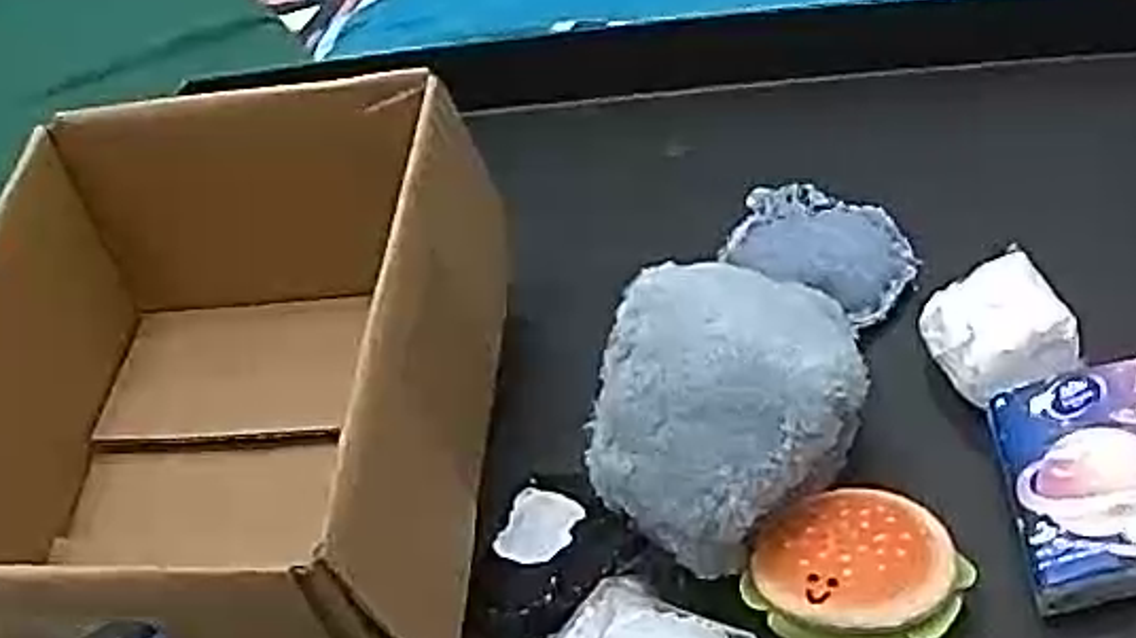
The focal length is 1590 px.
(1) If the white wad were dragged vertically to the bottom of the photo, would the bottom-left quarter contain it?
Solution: no
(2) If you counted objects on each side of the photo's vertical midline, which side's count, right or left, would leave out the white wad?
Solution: left
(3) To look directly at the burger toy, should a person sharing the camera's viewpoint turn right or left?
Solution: right
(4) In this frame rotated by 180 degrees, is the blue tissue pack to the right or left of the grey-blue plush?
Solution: left
